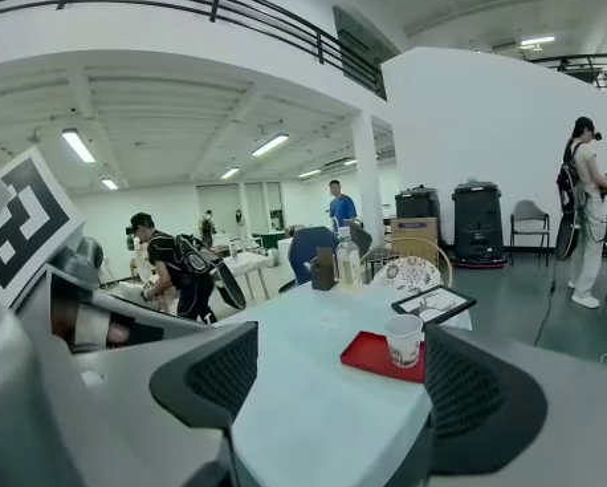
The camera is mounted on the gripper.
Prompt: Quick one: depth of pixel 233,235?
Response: 19.3 feet

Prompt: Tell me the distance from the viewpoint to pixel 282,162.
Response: 17.6 feet

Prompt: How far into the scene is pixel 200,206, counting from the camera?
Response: 18.1 feet

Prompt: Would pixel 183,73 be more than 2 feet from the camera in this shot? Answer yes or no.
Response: Yes

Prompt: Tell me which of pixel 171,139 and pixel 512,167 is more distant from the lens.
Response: Pixel 171,139

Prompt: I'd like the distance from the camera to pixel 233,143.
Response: 12.5 feet

